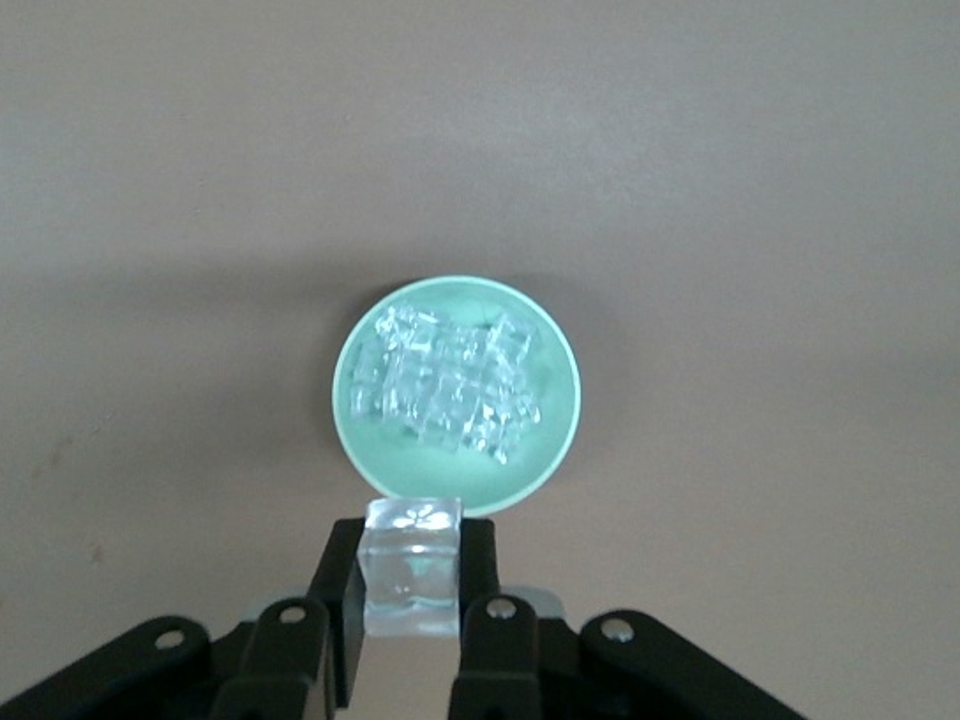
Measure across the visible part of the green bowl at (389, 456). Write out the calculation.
Physical size ≈ 13.5 cm
Edges: (337, 362), (577, 422)
Apparent size = sqrt((577 - 337)^2 + (422 - 362)^2) = 247 px
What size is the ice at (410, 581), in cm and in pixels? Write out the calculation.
Physical size ≈ 2.7 cm
Edges: (410, 500), (410, 636)
Apparent size = 636 - 500 = 136 px
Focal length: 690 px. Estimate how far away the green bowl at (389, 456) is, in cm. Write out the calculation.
Depth = focal length * physical size / apparent size = 690 * 13.5 / 247 = 37.7 cm
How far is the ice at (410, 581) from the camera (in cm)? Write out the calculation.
Depth = focal length * physical size / apparent size = 690 * 2.7 / 136 = 13.7 cm
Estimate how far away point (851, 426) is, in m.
0.431
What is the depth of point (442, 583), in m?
0.137
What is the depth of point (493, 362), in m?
0.402
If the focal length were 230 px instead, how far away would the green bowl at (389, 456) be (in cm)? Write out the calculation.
Depth = focal length * physical size / apparent size = 230 * 13.5 / 247 = 12.6 cm
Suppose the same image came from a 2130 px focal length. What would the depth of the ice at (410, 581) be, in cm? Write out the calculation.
Depth = focal length * physical size / apparent size = 2130 * 2.7 / 136 = 42.3 cm
